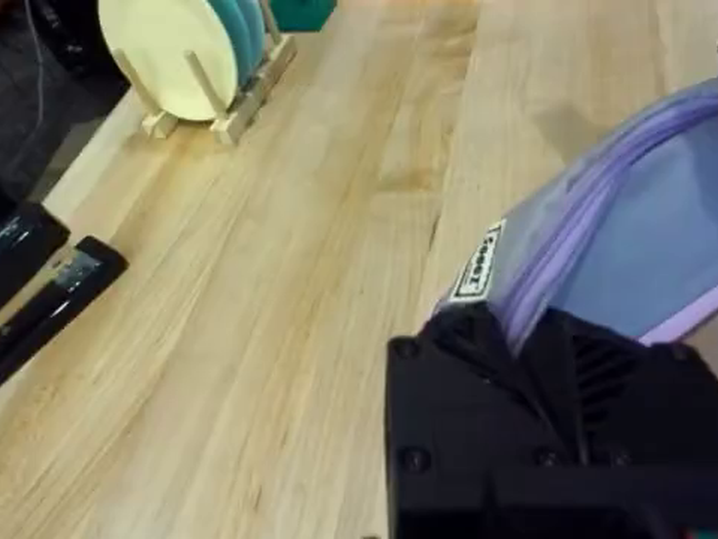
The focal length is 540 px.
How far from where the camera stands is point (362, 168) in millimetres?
378

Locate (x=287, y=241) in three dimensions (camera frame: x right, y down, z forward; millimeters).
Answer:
(-46, -18, 352)

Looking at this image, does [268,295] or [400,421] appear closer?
[400,421]

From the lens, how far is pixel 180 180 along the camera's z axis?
0.417 meters

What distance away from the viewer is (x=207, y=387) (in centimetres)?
29.9

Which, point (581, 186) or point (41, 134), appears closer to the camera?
point (581, 186)

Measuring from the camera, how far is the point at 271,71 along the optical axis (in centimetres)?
46.0

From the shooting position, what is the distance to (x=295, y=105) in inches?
17.48

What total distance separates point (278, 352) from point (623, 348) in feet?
0.615

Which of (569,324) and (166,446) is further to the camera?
(166,446)

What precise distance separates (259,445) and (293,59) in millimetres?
350

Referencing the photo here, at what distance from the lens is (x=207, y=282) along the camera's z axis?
346 millimetres

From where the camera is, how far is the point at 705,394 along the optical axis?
14.5 centimetres

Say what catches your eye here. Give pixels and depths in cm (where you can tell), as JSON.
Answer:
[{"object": "zipper", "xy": [606, 195], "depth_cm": 19.4}, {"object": "small white label", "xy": [480, 262]}]

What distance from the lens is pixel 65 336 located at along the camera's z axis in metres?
0.346

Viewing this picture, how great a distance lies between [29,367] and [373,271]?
217 mm

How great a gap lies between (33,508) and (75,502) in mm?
23

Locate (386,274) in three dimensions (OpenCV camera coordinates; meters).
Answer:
(0.016, 0.003, 0.318)
